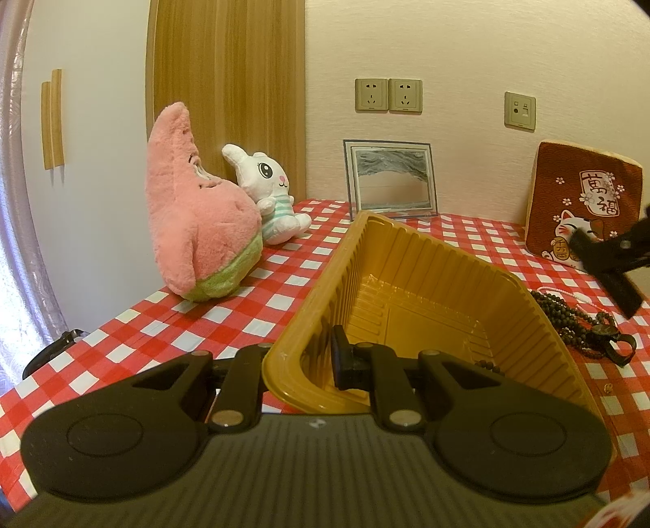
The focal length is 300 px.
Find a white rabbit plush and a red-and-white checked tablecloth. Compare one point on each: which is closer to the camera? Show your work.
White rabbit plush: pixel (272, 195), depth ~ 49.3 cm
Red-and-white checked tablecloth: pixel (284, 280), depth ~ 41.7 cm
Depths: 41.7 < 49.3
Closer: red-and-white checked tablecloth
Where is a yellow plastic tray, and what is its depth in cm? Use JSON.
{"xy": [427, 260], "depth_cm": 32.0}
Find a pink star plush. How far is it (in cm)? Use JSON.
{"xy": [195, 219], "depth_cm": 30.3}
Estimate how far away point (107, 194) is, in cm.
42.8
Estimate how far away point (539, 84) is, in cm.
50.7
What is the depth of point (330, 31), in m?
0.649
